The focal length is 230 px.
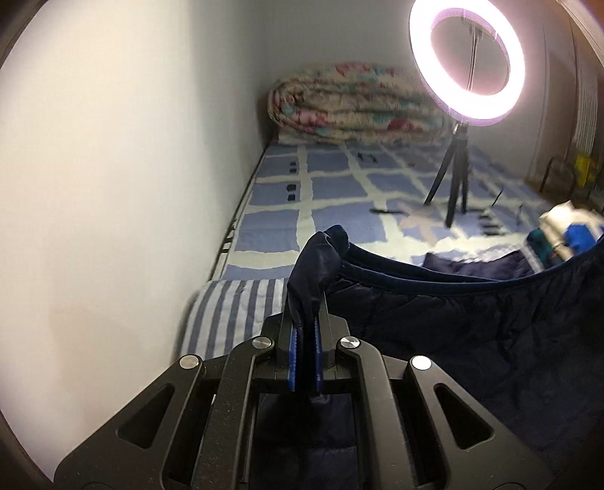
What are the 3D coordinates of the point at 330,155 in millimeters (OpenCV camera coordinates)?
(97, -270, 713)

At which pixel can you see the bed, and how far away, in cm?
[332,189], 53.7 cm

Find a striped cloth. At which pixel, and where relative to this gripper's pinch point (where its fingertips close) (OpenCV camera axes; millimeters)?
[234, 309], offset (-81, 51, 140)

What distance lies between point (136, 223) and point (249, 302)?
16.3 centimetres

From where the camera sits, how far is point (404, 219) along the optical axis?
0.425m

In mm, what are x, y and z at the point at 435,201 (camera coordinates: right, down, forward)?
(315, -90, 476)

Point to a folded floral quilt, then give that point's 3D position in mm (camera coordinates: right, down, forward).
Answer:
[351, 106], at (182, -476, 724)

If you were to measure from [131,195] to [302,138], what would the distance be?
713 mm

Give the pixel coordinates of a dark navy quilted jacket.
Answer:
(434, 324)

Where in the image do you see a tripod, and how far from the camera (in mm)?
[457,160], 355 mm

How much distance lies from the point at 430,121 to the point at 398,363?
0.982 m

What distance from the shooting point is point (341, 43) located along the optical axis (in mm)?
827

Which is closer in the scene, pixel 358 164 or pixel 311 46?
pixel 358 164

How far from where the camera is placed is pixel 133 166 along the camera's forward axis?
18.5 cm

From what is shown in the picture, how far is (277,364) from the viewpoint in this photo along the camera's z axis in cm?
7.0

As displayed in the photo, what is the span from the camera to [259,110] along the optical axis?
0.711 metres

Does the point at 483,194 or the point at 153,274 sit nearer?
the point at 153,274

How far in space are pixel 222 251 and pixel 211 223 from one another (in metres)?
0.055

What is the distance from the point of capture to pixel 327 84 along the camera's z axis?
663 millimetres

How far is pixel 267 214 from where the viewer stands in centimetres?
47.3

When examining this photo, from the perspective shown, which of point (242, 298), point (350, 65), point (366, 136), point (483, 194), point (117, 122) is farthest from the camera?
point (366, 136)

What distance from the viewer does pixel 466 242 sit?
0.362 m
